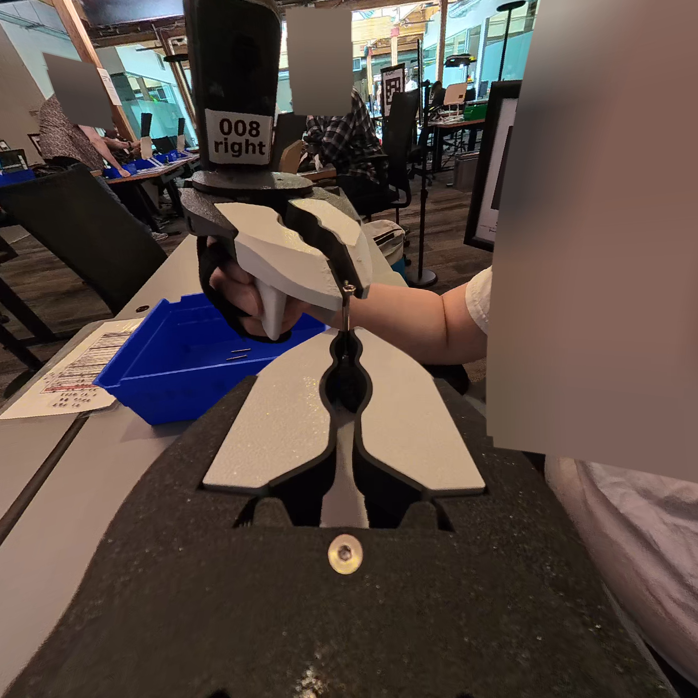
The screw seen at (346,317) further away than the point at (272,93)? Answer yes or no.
No
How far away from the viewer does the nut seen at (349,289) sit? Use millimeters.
Close to 118 mm.
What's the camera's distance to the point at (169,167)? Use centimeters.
The camera is 356.8 cm from the point at (169,167).
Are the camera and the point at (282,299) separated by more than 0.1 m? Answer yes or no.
Yes
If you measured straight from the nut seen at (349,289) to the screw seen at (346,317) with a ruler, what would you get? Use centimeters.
1.4 cm
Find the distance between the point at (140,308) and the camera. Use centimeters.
About 80.7 cm from the camera.
